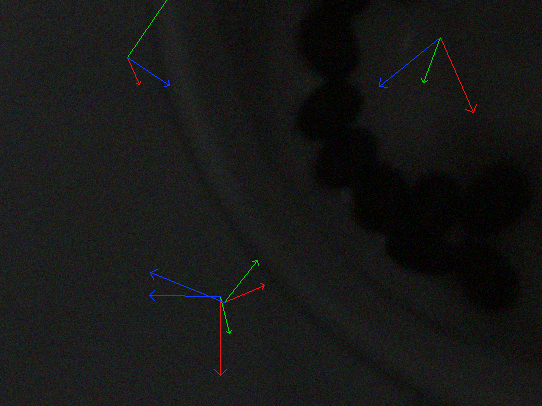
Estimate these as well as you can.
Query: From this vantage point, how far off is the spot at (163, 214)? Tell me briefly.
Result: 206 mm from the camera.
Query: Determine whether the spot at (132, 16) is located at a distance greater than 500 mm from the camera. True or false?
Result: False
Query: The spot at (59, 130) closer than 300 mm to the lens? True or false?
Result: True
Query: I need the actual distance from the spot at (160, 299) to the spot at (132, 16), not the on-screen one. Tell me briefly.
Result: approx 50 mm
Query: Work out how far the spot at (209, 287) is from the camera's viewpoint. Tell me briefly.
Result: Roughly 204 mm.
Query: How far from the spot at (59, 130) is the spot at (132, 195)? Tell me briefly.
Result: Approximately 18 mm.
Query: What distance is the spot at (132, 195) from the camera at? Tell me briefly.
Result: Maybe 208 mm.
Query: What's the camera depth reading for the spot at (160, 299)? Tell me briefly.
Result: Roughly 205 mm from the viewpoint.
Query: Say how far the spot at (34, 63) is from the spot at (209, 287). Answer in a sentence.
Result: They're about 52 mm apart.
